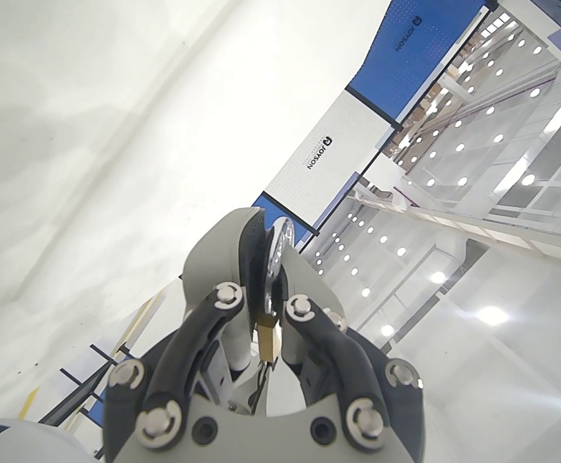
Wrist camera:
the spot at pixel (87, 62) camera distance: 0.077 meters
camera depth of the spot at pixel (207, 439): 0.060 meters
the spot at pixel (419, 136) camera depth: 8.355 meters
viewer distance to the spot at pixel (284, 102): 0.291 meters
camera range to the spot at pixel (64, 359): 0.268 meters
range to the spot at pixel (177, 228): 0.280 meters
